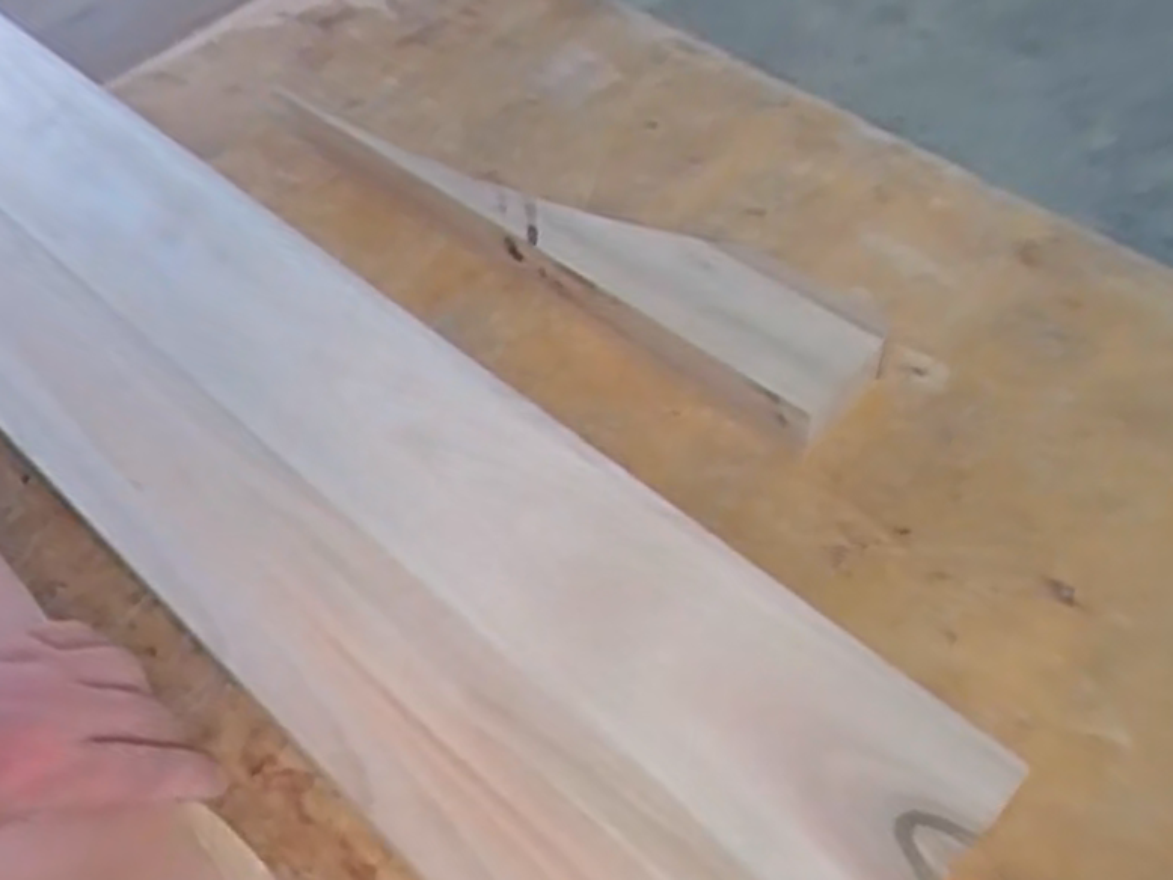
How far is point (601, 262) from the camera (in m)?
0.640
